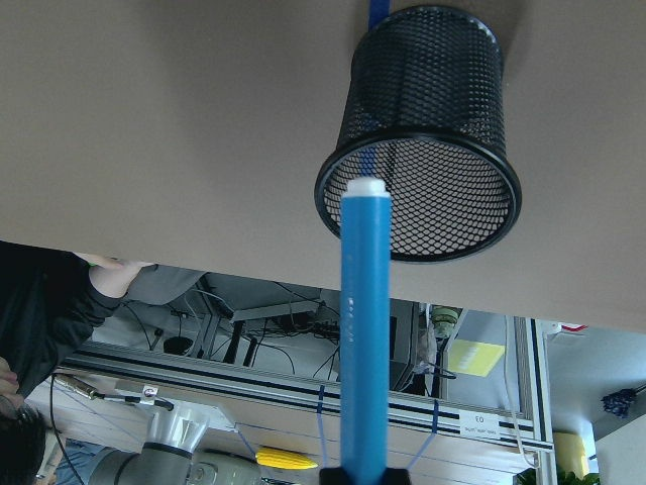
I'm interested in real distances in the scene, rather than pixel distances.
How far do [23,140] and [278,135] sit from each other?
0.222m

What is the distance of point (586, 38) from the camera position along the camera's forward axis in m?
0.234

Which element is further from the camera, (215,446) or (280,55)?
(215,446)

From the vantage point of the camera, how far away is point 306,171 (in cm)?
35.1

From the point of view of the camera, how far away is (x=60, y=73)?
31.5 cm

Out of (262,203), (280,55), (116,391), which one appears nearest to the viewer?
(280,55)

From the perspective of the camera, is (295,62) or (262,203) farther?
(262,203)

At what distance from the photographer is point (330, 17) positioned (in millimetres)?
250

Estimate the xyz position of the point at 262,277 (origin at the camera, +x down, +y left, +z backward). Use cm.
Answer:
(3.9, 6.5, -50.0)

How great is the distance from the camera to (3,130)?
14.78 inches

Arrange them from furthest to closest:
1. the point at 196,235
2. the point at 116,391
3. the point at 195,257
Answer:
1. the point at 116,391
2. the point at 195,257
3. the point at 196,235

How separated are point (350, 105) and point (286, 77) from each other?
0.249 ft

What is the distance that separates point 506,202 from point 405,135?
5.9cm

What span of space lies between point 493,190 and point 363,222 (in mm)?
129

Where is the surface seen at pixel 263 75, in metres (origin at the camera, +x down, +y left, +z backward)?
(-0.102, 0.037, -0.287)

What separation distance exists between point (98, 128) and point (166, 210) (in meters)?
0.097

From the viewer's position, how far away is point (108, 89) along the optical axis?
0.319m

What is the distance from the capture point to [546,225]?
0.353 m

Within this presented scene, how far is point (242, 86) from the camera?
29.7 cm

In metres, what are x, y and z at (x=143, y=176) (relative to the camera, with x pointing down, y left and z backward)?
(-0.054, 0.151, -0.393)

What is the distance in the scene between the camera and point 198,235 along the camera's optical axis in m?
0.454

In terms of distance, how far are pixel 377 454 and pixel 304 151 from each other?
24.8cm

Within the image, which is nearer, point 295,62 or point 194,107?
point 295,62
